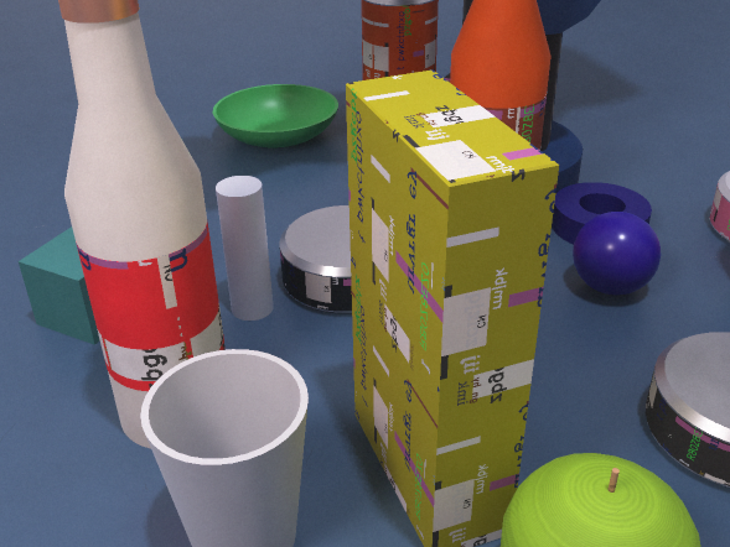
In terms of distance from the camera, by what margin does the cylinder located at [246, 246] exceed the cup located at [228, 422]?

By about 0.108 meters.

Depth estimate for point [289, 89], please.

0.759 meters or so.

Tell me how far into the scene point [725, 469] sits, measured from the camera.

0.376 meters, roughly.

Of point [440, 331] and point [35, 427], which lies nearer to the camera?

Pretty sure it's point [440, 331].

